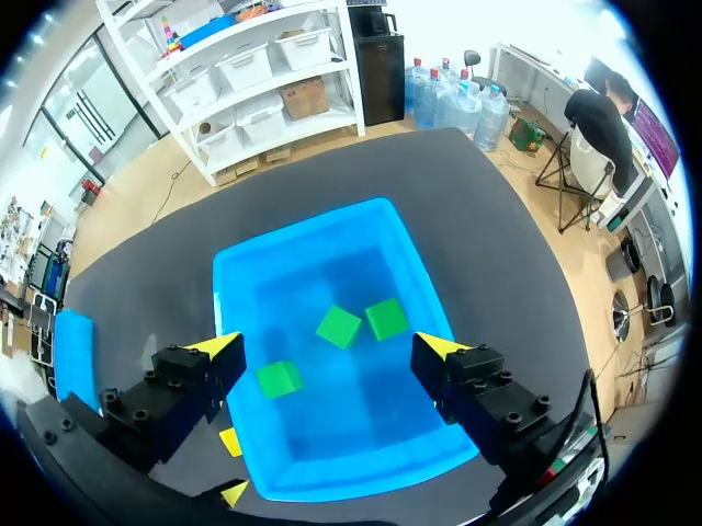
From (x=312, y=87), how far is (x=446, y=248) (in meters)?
1.42

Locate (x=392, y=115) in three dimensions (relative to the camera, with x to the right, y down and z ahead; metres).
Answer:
(0.387, -1.008, 1.406)

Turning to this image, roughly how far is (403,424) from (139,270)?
1.518 feet

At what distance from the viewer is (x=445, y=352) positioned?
8.3 cm

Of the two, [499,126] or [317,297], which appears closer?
[317,297]

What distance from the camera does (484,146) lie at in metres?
1.15

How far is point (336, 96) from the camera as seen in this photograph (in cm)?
138.3

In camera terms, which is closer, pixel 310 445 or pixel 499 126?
pixel 310 445

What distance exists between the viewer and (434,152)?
0.31 metres

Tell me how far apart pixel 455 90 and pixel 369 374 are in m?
1.45

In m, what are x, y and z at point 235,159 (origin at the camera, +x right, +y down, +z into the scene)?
(-0.668, -0.634, 1.316)

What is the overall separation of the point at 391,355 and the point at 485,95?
1501mm

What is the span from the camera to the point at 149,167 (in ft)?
6.35

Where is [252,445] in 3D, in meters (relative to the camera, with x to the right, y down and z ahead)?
(-0.067, 0.150, 0.129)

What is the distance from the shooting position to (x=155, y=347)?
0.24 meters

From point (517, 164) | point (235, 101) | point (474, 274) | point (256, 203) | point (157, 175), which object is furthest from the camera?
point (157, 175)

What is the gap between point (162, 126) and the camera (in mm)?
2117

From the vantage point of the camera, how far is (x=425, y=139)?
1.060 ft

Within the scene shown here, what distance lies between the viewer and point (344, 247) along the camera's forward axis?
230mm

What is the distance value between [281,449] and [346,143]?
62.11 inches

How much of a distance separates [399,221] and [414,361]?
111mm

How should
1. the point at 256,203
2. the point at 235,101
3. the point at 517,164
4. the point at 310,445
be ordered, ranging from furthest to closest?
the point at 517,164
the point at 235,101
the point at 256,203
the point at 310,445

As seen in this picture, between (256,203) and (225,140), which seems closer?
(256,203)
